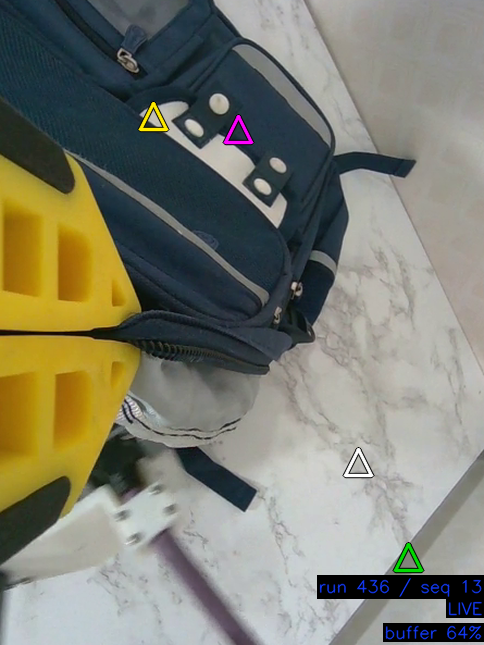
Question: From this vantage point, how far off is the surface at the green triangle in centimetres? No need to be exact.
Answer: 54 cm

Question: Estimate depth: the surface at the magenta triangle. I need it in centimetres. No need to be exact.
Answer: 34 cm

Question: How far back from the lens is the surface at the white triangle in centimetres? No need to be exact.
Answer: 48 cm

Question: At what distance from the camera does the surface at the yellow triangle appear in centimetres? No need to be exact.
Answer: 30 cm

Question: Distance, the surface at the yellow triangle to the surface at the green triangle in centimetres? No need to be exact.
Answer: 58 cm

